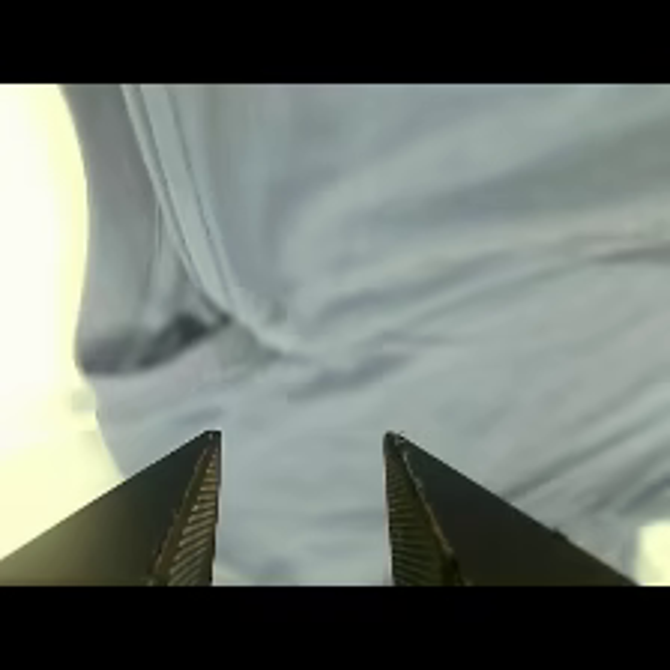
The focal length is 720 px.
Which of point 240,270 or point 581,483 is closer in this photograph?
point 240,270

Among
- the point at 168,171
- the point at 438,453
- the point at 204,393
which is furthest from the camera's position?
the point at 438,453

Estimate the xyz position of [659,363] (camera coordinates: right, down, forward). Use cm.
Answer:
(16.4, 0.8, 33.8)

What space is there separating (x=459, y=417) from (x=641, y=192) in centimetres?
11.7

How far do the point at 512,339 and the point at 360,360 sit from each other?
0.222 feet

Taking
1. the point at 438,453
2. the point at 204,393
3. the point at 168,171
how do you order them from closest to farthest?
the point at 168,171, the point at 204,393, the point at 438,453

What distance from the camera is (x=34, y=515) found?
0.28 metres

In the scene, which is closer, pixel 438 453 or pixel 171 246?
pixel 171 246

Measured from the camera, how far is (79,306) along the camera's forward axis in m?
0.23

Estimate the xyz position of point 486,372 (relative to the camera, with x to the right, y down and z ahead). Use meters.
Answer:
(0.074, 0.011, 0.305)

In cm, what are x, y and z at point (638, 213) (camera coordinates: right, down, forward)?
(12.5, -5.1, 27.6)

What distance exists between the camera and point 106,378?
0.813ft

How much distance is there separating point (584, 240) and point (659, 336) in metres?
0.08

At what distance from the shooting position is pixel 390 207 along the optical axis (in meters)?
0.24

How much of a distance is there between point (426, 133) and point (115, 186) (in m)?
0.10

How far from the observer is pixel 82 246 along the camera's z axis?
0.713ft

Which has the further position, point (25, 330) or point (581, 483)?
point (581, 483)

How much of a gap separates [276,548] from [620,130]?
22.5 cm

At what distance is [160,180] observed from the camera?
0.693 feet

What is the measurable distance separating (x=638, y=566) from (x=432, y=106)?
0.36 meters

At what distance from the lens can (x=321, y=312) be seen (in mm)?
259

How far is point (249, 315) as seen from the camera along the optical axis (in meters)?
0.25

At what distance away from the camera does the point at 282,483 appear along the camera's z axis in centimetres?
30.7
